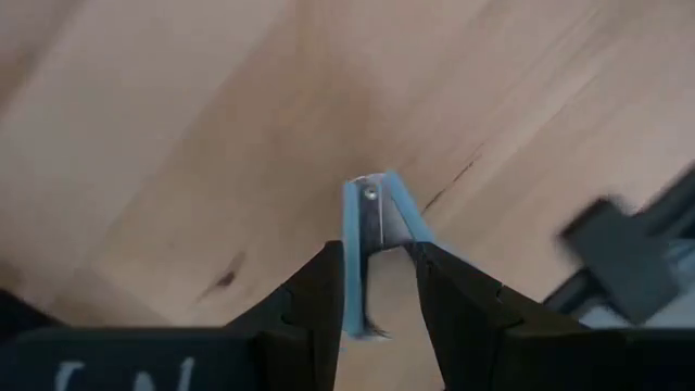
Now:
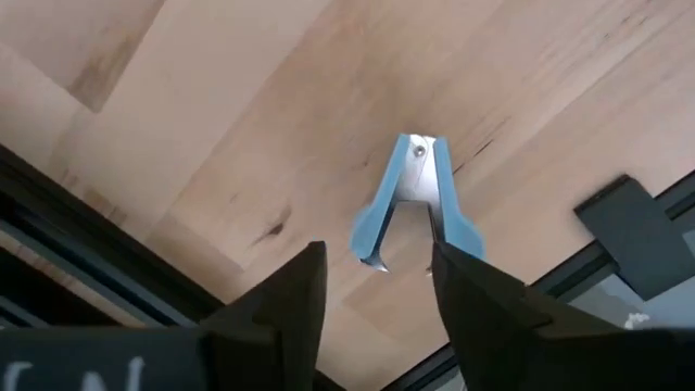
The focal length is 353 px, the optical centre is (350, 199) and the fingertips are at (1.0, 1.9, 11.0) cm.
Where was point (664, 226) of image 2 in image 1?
[646, 243]
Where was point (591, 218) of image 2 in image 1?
[579, 240]
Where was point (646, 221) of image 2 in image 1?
[630, 238]
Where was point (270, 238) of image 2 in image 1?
[220, 290]
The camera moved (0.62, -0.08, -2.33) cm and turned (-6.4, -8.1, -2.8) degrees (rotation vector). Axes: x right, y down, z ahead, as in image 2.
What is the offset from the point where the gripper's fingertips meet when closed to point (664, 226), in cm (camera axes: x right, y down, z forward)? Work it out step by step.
In image 1: (646, 243)
Lens distortion: small
Corrected for the turn = (646, 243) rotated by (6.4, 8.1, 2.8) degrees = (737, 224)
Disparity in x = 737 − 664 = 73 px
Pixels from centre = 737 − 350 = 387 px
Depth = (focal length × move right − pixels from centre × move ahead) ÷ disparity = (353 × 0.62 − 387 × (-2.33)) ÷ 73 = (218.86 − (-901.71)) ÷ 73 = 1120.57 ÷ 73 = 15.4 cm
Right of the camera ≈ 13.9 cm
Down from the camera ≈ 1.2 cm
From the fingertips = (right, down, depth) − fingertips = (13.9, 1.2, 15.4) − (1.0, 1.9, 11.0) = (12.9, -0.7, 4.4) cm
Between the fingers? no
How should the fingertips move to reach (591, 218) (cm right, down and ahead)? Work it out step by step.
In image 1: (579, 240)
Lens distortion: small
Corrected for the turn = (579, 240) rotated by (6.4, 8.1, 2.8) degrees = (653, 216)
Disparity in x = 653 − 591 = 62 px
Pixels from centre = 653 − 350 = 303 px
Depth = (focal length × move right − pixels from centre × move ahead) ÷ disparity = (353 × 0.62 − 303 × (-2.33)) ÷ 62 = (218.86 − (-705.99)) ÷ 62 = 924.85 ÷ 62 = 14.9 cm
Right of the camera = (x − centre x) × depth ÷ focal length = (591 − 350) × 14.9 ÷ 353 = 10.2 cm
Down from the camera = (y − centre y) × depth ÷ focal length = (218 − 199) × 14.9 ÷ 353 = 0.8 cm
From the fingertips = (right, down, depth) − fingertips = (10.2, 0.8, 14.9) − (1.0, 1.9, 11.0) = (9.2, -1.1, 3.9) cm
Between the fingers? no
